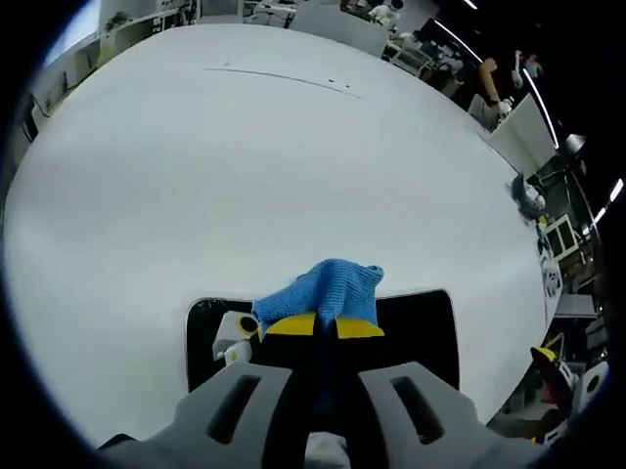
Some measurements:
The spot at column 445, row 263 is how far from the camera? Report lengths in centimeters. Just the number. 20.5
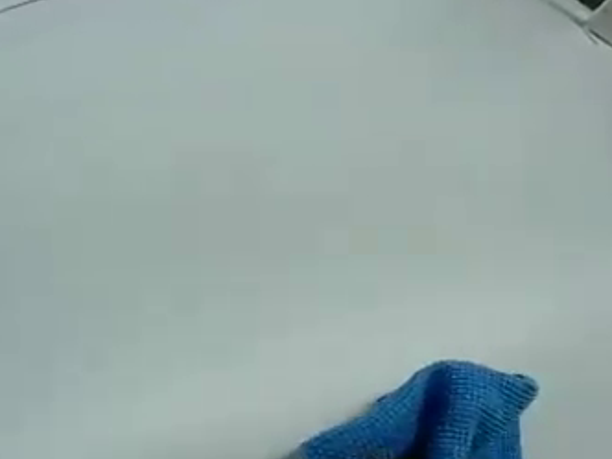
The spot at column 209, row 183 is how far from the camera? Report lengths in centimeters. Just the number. 16.2
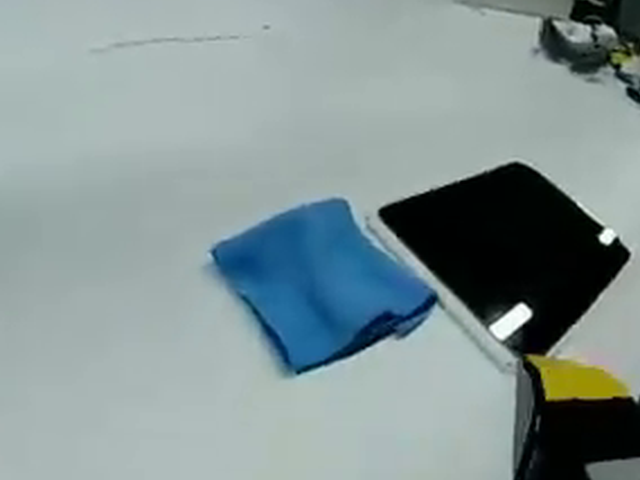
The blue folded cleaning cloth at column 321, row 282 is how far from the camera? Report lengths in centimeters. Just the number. 27.2
